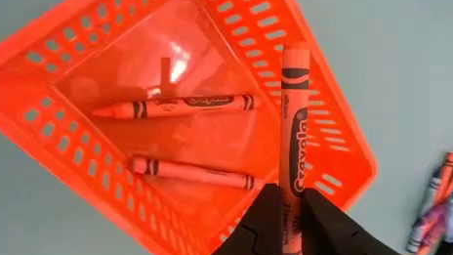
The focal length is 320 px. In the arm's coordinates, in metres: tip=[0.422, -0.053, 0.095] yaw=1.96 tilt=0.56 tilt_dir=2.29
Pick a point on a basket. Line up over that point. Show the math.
Basket: at (43, 118)
Spot straight below the gripper: (197, 155)
Error right in the picture ≈ -0.072 m
Error up in the picture ≈ 0.027 m
Picture right, in the arm's axes = (cos(yaw), sin(yaw)) = (cos(1.96), sin(1.96)) = (-0.379, 0.925)
Picture up, in the arm's axes = (-sin(yaw), cos(yaw)) = (-0.925, -0.379)
Move = error right × picture right + error up × picture up = -0.072 × (-0.379, 0.925) + 0.027 × (-0.925, -0.379) = (0.002, -0.077) m
Goal = tip + move = (0.422, -0.053) + (0.002, -0.077) = (0.424, -0.130) m
Length of the move = √(0.002² + (-0.077)²) = 0.077 m
Lined up before moving (within 0.02 m)? 0.077 ≥ 0.02, so no
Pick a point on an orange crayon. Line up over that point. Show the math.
Orange crayon: at (293, 128)
Spot straight below the gripper: (197, 155)
Error right in the picture ≈ -0.003 m
Error up in the picture ≈ 0.026 m
Picture right, in the arm's axes = (cos(yaw), sin(yaw)) = (cos(1.96), sin(1.96)) = (-0.379, 0.925)
Picture up, in the arm's axes = (-sin(yaw), cos(yaw)) = (-0.925, -0.379)
Move = error right × picture right + error up × picture up = -0.003 × (-0.379, 0.925) + 0.026 × (-0.925, -0.379) = (-0.023, -0.013) m
Goal = tip + move = (0.422, -0.053) + (-0.023, -0.013) = (0.399, -0.066) m
Length of the move = √((-0.023)² + (-0.013)²) = 0.026 m
Lined up before moving (within 0.02 m)? 0.026 ≥ 0.02, so no
